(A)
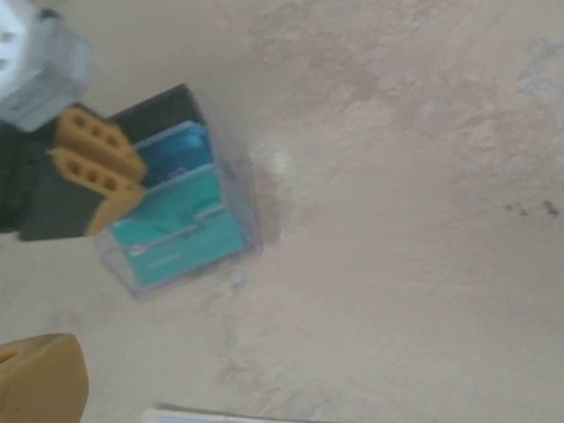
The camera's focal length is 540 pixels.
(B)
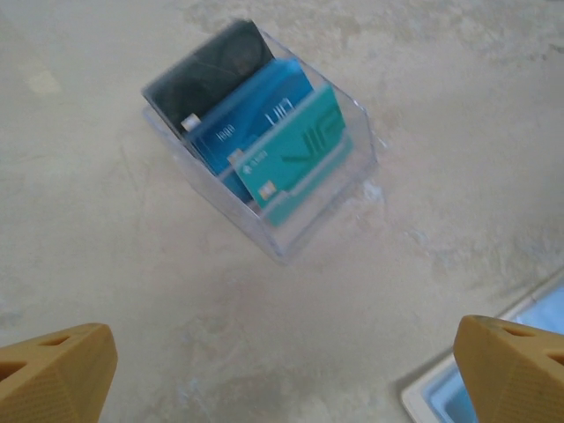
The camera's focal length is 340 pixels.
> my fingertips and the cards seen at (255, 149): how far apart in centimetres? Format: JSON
{"estimate_cm": 13.1}
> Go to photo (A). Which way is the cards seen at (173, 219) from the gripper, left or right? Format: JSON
{"estimate": "left"}
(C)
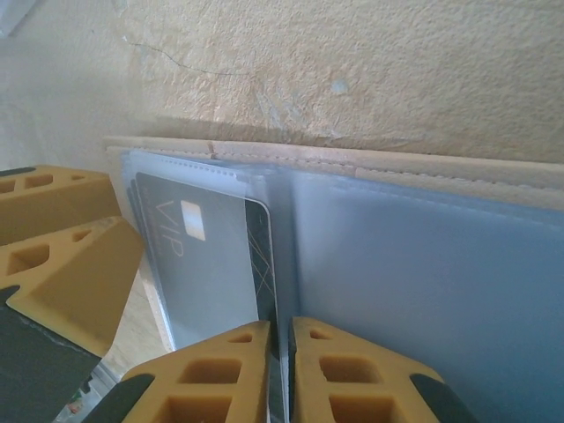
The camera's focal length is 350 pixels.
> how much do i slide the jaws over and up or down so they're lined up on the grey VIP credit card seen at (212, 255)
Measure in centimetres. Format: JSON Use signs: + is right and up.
{"right_cm": -2.2, "up_cm": 1.1}
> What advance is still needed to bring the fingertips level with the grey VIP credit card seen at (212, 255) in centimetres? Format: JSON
{"estimate_cm": 2.1}
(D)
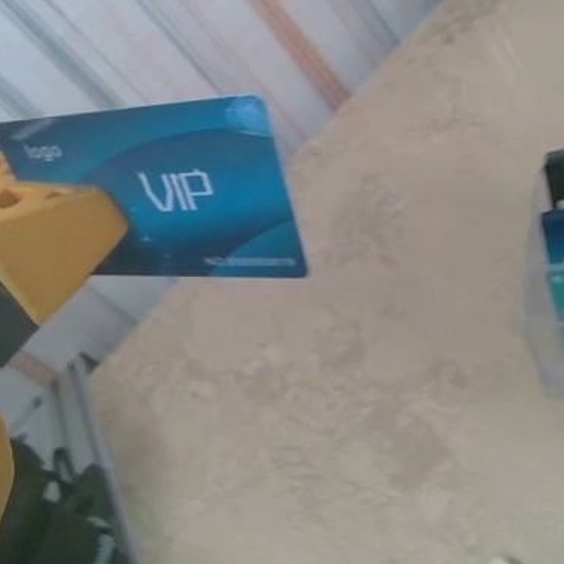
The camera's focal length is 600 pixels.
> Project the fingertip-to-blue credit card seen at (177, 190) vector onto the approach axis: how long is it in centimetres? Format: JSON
{"estimate_cm": 7.8}
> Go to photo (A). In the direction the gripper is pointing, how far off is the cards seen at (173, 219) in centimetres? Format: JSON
{"estimate_cm": 25.5}
